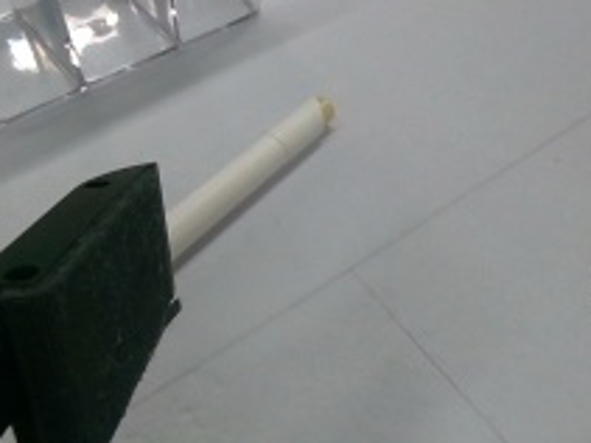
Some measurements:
[request] Can you tell how far the white marker at column 247, row 175 is from the camera? Give it in cm.
[reply] 20.7
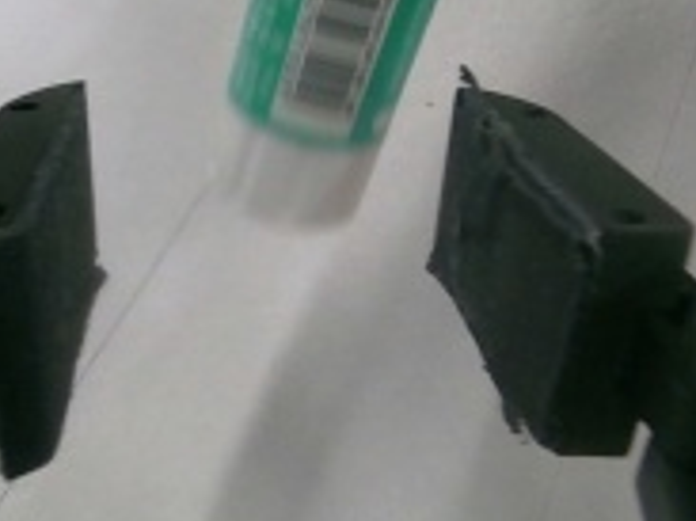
[request] Can you tell how far pixel column 112, row 268 is from the camera? Give it in cm.
[reply] 18.0
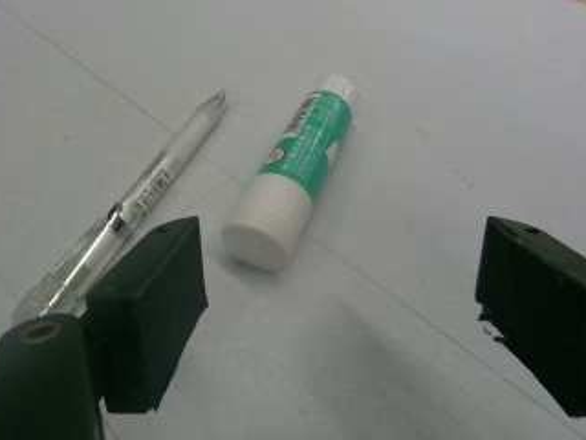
[request] Can you tell how far the green-and-white glue stick at column 297, row 169 is from the camera? Give it in cm.
[reply] 15.0
